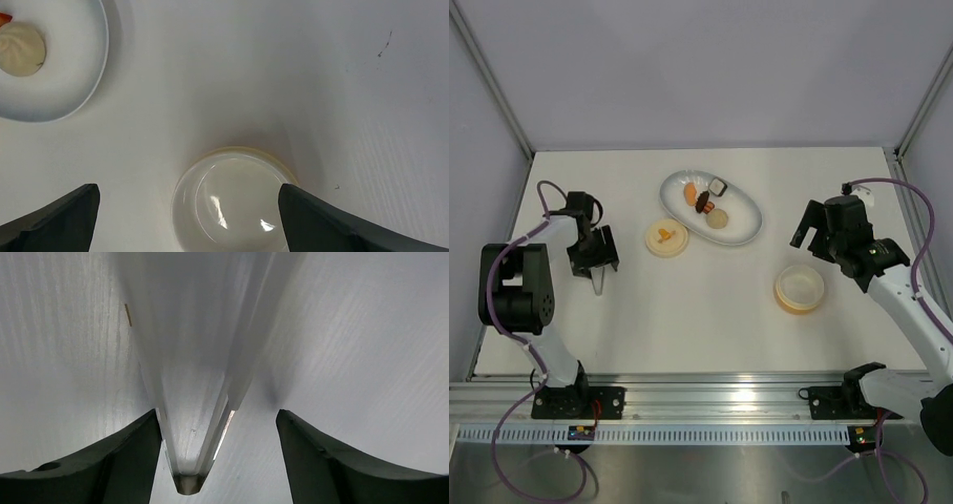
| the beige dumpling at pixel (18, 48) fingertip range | 29.1 cm |
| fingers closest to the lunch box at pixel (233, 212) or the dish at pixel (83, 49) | the lunch box |
